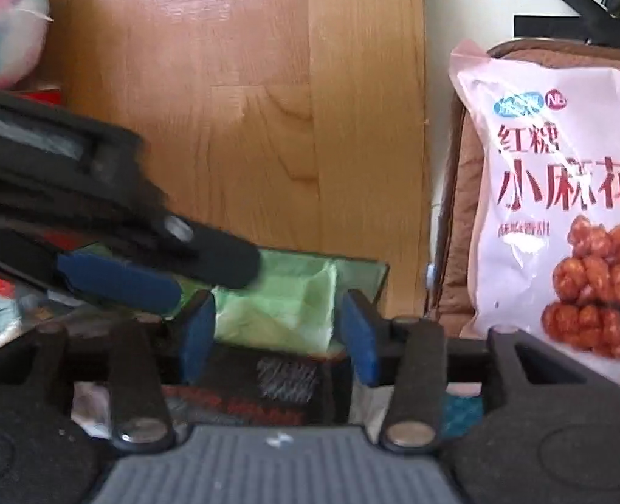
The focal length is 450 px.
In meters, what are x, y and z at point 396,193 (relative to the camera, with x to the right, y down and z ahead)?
(0.070, -0.047, 0.359)

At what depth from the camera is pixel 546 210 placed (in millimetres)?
242

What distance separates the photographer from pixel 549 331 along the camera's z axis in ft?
0.78

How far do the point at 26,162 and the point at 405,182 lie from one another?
1.013 ft

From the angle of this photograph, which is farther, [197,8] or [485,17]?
[197,8]

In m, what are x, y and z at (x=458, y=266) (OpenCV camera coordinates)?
(0.121, 0.014, 0.357)

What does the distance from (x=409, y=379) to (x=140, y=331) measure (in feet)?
0.17

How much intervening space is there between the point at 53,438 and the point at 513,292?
256 millimetres

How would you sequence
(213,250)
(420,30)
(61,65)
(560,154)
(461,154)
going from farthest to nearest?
(61,65) → (461,154) → (420,30) → (560,154) → (213,250)

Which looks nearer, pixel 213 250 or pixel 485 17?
pixel 213 250

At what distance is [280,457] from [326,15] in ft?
1.05

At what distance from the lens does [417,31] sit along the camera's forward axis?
288 millimetres

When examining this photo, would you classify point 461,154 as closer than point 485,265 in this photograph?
No

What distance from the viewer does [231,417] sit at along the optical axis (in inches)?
7.66

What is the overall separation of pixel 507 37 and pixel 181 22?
0.27m

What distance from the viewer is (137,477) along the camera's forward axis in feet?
0.16

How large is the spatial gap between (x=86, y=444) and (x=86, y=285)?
135mm

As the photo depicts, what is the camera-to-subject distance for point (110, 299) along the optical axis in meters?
0.18

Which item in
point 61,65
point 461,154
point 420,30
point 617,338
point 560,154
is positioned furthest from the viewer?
point 61,65

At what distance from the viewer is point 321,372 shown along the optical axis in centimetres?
17.5

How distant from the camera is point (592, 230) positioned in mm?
226

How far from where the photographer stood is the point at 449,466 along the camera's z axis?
54mm

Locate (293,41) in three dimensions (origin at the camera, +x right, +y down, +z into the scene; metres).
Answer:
(-0.011, -0.159, 0.318)
